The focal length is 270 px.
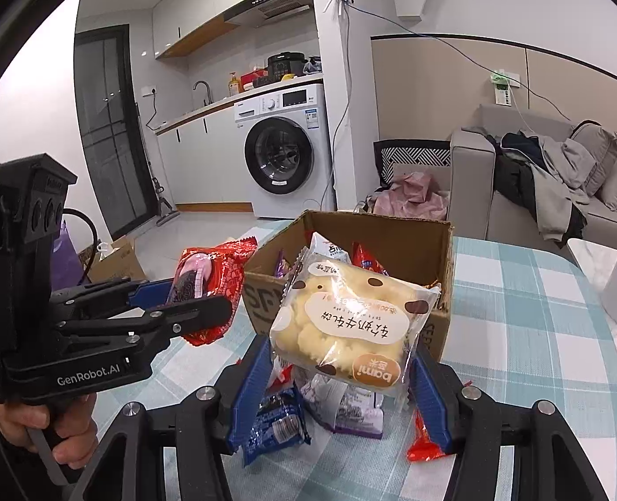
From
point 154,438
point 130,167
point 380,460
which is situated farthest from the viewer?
point 130,167

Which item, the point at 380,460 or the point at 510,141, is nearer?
the point at 380,460

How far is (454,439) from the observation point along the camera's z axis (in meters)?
0.053

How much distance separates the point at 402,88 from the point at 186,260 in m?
2.603

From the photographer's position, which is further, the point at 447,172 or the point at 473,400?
the point at 447,172

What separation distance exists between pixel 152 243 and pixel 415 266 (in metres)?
2.567

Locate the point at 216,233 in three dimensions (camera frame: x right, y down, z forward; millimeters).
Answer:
(-806, -155, 2266)

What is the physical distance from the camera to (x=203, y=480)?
41mm

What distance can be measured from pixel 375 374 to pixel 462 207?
1536 mm

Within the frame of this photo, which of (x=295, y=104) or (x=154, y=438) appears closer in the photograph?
(x=154, y=438)

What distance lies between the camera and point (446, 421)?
0.194 feet

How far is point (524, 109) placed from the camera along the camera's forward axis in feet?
4.662

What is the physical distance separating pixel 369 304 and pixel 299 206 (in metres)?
2.263

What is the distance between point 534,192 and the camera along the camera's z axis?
90.7 centimetres

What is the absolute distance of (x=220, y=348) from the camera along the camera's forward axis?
0.345 metres

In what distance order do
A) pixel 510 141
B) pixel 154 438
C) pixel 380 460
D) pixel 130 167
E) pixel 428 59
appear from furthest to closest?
1. pixel 130 167
2. pixel 428 59
3. pixel 510 141
4. pixel 380 460
5. pixel 154 438

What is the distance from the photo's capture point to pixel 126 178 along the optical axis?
234.2cm

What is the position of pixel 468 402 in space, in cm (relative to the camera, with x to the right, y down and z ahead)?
(4.8, 4.5, 6.2)

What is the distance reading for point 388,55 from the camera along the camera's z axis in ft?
6.485

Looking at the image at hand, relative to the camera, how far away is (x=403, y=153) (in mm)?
2339

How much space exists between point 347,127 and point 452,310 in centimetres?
186.1

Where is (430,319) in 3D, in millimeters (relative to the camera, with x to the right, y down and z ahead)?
(93, 52, 188)

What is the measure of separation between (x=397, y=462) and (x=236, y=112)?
2308 millimetres
